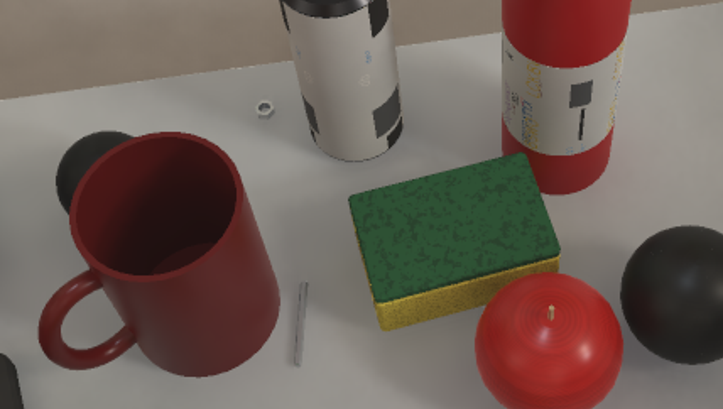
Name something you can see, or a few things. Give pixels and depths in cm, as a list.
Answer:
- bottle (566, 10): 51.6 cm
- mug (161, 230): 62.2 cm

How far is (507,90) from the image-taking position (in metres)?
0.592

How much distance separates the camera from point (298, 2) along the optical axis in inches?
21.92

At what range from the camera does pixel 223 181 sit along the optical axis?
0.576 metres

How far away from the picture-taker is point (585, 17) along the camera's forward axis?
51.8 cm

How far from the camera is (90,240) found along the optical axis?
55.9 centimetres

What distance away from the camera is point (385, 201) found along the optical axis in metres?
0.606

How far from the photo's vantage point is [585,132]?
59.4 cm

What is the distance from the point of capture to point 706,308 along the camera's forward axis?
1.761 ft
